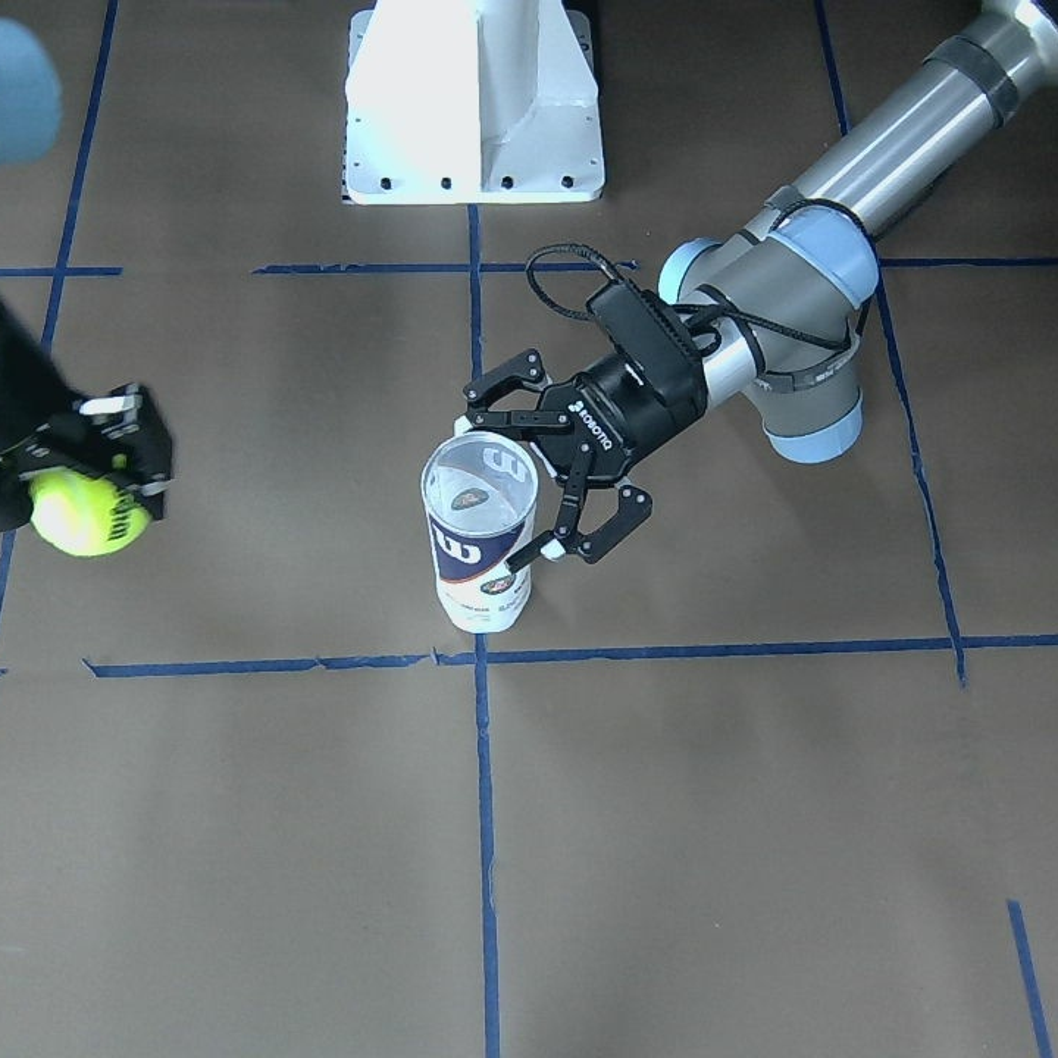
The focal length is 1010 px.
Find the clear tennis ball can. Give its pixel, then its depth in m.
(481, 488), 0.747 m
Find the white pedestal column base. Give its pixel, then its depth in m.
(448, 102), 0.998 m
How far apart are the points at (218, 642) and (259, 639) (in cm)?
3.3
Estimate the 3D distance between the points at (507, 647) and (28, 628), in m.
0.391
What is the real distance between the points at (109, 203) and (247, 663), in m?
0.510
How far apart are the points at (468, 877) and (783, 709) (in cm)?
28.6
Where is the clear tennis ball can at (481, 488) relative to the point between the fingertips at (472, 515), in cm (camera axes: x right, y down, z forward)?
0.2, -2.1, 5.6
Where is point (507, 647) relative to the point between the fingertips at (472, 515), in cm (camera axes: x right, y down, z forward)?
1.8, 10.6, 14.8
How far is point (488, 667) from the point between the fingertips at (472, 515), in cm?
18.7
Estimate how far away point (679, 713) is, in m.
0.820
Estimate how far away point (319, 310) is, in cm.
96.6
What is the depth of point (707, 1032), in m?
0.727
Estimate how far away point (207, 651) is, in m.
0.829
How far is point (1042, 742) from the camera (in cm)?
82.8
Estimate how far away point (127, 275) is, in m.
0.970
